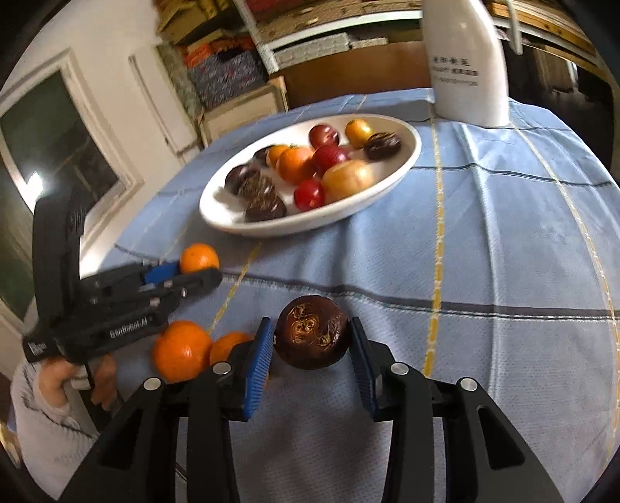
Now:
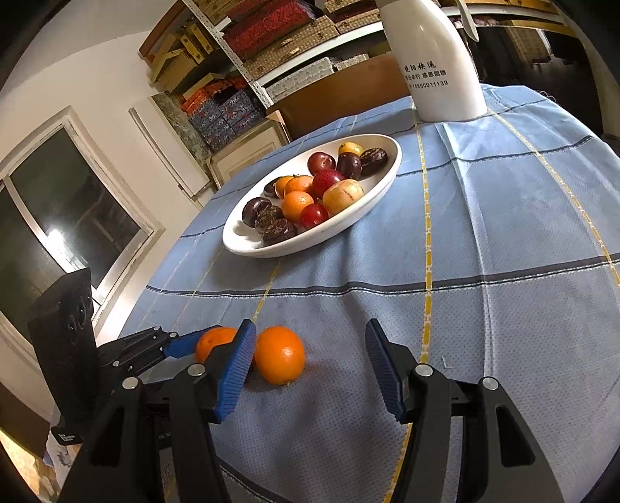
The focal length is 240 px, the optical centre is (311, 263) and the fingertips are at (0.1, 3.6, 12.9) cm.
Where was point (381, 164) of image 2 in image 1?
[392, 151]
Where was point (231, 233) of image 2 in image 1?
[209, 199]
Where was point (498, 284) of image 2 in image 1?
[509, 319]
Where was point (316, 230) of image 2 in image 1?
[311, 215]
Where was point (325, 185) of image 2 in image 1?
[327, 162]
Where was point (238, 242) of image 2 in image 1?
[215, 211]
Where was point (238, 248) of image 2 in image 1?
[215, 219]
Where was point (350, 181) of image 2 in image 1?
[360, 164]
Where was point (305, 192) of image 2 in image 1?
[302, 167]
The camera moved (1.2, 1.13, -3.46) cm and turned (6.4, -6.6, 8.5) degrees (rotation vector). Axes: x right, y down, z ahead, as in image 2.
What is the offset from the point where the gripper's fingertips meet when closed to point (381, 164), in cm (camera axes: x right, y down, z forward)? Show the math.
Same point in image 1: (392, 151)
Lens distortion: large, but it mostly cancels out here
With the camera's turn undone = (392, 151) rotated by (-6.4, 6.6, -8.5) degrees = (404, 166)
Disparity in x = 404 - 381 = 23 px
Pixels from centre = 404 - 311 = 93 px
Depth = (focal length * move right - pixels from centre * move ahead) / disparity = (240 * 1.2 - 93 * (-3.46)) / 23 = (288 - (-321.78)) / 23 = 609.78 / 23 = 26.5 cm
Right of the camera ~ 8.5 cm
Down from the camera ~ -12.1 cm
Offset = (right, down, depth) - fingertips = (8.5, -12.1, 26.5) - (0.1, 3.6, 12.9) = (8.4, -15.7, 13.6) cm
Between the fingers? no
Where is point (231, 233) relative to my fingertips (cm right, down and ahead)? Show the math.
Same point in image 1: (209, 199)
Lens distortion: small
With the camera's turn undone = (209, 199) rotated by (-6.4, 6.6, -8.5) degrees = (236, 242)
Disparity in y = 242 - 233 = 9 px, too small to triangulate
Estimated depth ~ 31.3 cm
Right of the camera ~ -11.0 cm
Down from the camera ~ -4.2 cm
Offset = (right, down, depth) - fingertips = (-11.0, -4.2, 31.3) - (0.1, 3.6, 12.9) = (-11.1, -7.8, 18.4) cm
Between the fingers? no
